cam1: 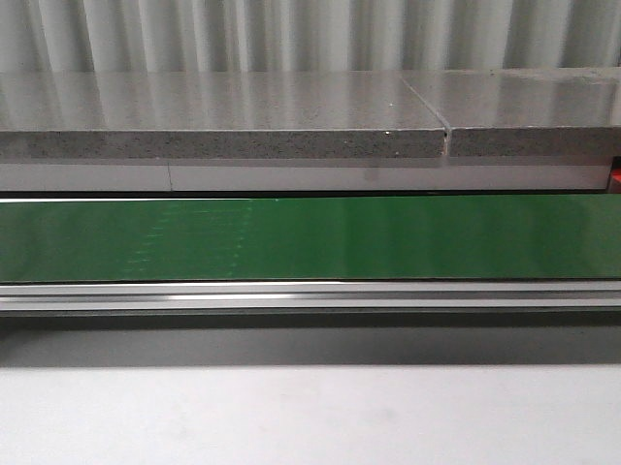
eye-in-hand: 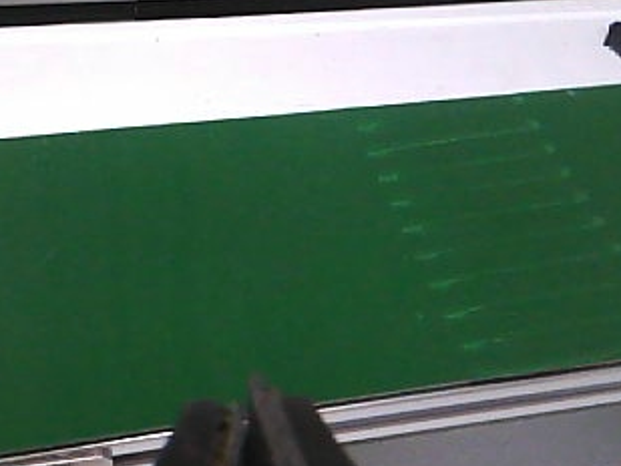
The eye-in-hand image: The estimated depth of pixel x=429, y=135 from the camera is 429 mm.
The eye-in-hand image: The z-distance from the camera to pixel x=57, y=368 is 318 mm.
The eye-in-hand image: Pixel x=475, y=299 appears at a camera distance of 362 mm.
